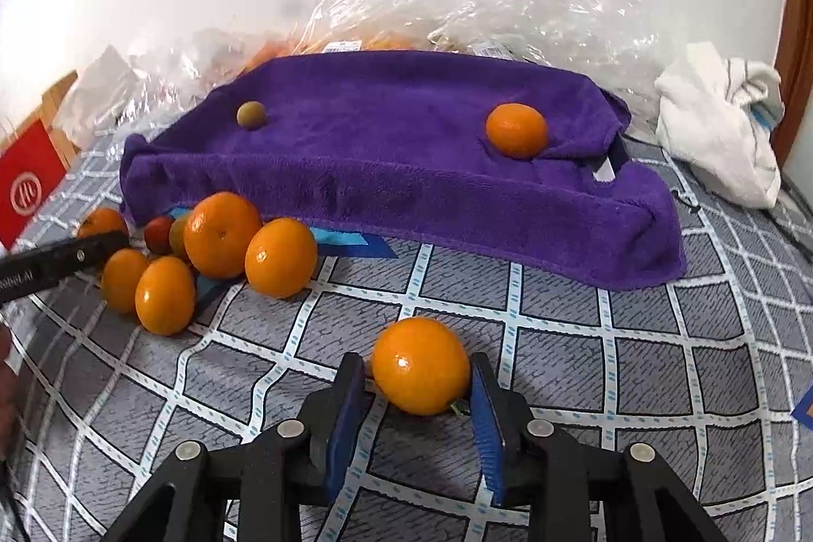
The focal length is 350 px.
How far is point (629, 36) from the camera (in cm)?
26.7
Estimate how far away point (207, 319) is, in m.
0.141
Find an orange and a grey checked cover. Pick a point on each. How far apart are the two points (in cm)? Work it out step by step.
Orange: pixel (422, 368), depth ≈ 10.5 cm
Grey checked cover: pixel (697, 368), depth ≈ 11.0 cm
Difference in the image plane ≈ 12.1 cm
Depth difference = 11.0 − 10.5 = 0.5 cm
Straight-line distance = √(difference in the image plane² + depth difference²) = √(12.1² + 0.5²) = 12.1 cm
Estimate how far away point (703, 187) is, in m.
0.203
